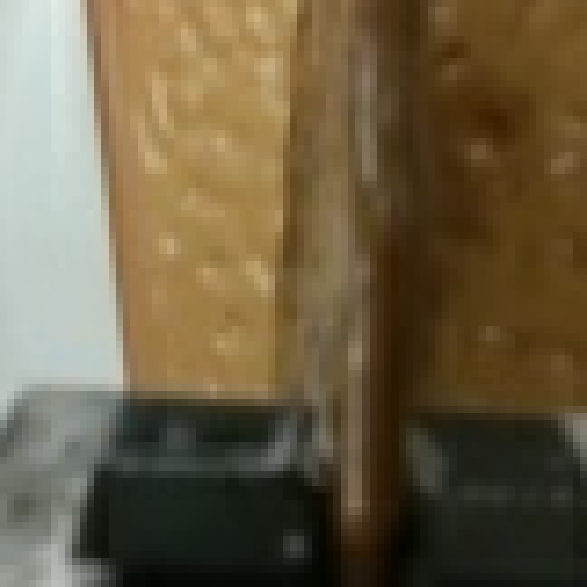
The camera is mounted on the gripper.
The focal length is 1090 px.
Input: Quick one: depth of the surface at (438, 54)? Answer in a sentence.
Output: From where the picture was taken, the surface at (438, 54) is about 10.2cm away.
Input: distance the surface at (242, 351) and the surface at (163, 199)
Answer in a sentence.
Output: The real-world distance between the surface at (242, 351) and the surface at (163, 199) is approximately 1.9cm.
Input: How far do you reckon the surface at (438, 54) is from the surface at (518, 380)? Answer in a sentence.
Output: The surface at (438, 54) and the surface at (518, 380) sit about 3.2cm from each other.
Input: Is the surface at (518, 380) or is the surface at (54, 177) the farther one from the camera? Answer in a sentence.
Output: Comparing the surface at (54, 177) and the surface at (518, 380), the more distant object is the surface at (54, 177).
